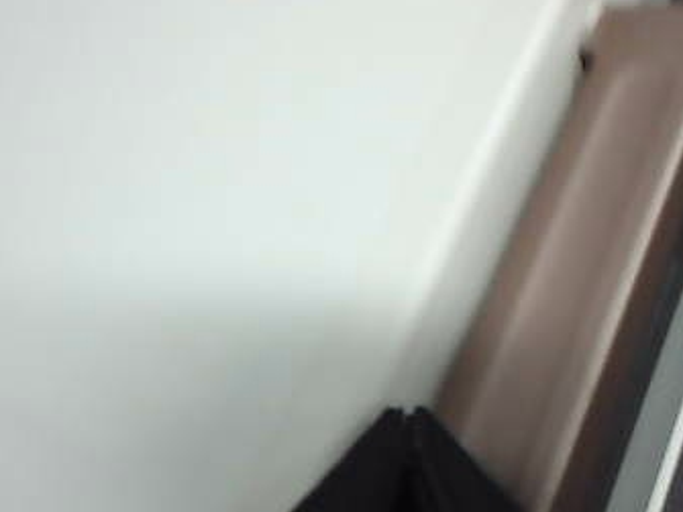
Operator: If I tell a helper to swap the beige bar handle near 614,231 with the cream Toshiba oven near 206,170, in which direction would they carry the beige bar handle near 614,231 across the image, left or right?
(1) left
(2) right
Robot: (1)
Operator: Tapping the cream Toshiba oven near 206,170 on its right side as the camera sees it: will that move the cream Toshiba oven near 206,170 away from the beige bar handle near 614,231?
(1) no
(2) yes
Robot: (2)
